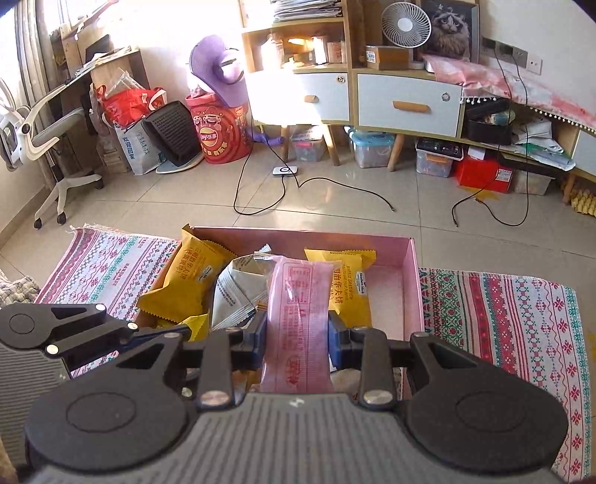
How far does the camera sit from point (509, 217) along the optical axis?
2.552 ft

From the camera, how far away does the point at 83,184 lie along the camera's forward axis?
4.619 feet

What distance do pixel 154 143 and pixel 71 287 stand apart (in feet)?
3.820

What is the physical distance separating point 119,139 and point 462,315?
159.2 centimetres

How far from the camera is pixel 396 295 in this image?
10.38 inches

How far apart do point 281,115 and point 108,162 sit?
117.6 centimetres

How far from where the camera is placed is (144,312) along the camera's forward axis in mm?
234

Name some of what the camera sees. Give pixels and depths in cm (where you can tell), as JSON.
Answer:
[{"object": "patterned rug", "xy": [503, 317], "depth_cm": 22.6}, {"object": "cabinet", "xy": [406, 104], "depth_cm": 77.9}, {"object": "office chair", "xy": [46, 148]}, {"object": "pink cardboard box", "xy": [414, 283], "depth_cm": 23.0}, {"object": "red tub", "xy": [220, 134], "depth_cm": 112.3}, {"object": "long pink packet", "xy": [298, 313], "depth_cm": 12.7}]

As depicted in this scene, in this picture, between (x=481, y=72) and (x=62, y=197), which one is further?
(x=62, y=197)

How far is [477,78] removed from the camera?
2.069ft

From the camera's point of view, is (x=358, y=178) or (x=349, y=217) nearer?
(x=349, y=217)

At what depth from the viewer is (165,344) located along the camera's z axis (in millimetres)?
78

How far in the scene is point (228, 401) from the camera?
0.176 ft

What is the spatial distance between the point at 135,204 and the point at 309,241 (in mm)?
1134

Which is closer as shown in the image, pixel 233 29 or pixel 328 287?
pixel 328 287

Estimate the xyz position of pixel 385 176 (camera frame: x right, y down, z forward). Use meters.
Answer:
(0.348, -0.296, 1.005)

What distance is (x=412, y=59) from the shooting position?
771mm

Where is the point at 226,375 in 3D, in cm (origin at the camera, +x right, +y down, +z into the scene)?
(-1.8, 3.1, 6.4)
